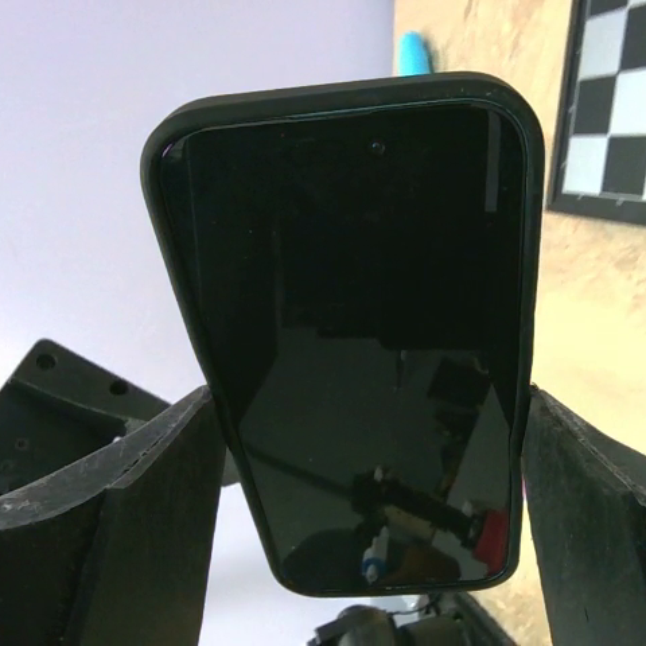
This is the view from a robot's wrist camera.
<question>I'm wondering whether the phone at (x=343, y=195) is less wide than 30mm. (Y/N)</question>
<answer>N.</answer>
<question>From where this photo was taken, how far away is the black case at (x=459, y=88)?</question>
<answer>0.104m.</answer>
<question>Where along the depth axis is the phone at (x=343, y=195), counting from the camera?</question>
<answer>0.114m.</answer>
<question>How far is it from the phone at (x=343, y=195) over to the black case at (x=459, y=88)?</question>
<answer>0.029m.</answer>
